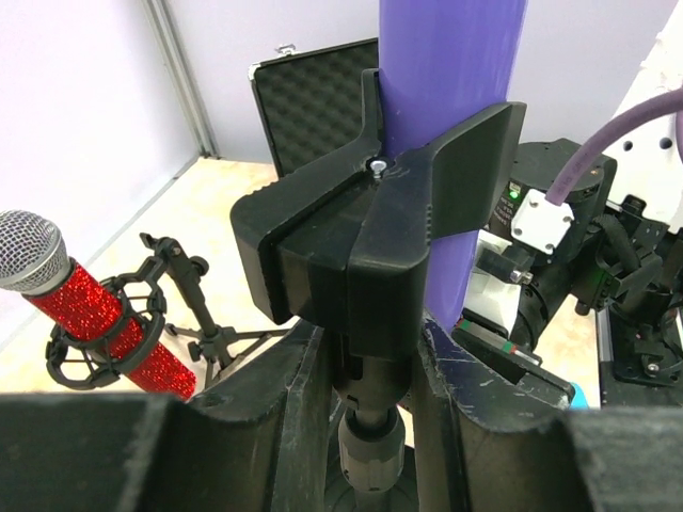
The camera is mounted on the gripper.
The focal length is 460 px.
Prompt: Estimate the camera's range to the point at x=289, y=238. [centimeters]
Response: The point at x=289, y=238 sits about 8.6 centimeters away.

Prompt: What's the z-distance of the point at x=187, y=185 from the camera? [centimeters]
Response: Looks like 85.5 centimeters.

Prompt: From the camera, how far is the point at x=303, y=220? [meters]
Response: Maybe 0.089 meters.

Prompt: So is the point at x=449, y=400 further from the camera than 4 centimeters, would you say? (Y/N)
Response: Y

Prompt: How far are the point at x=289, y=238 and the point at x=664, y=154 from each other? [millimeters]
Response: It comes to 295 millimeters.

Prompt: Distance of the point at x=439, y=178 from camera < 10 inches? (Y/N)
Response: Y

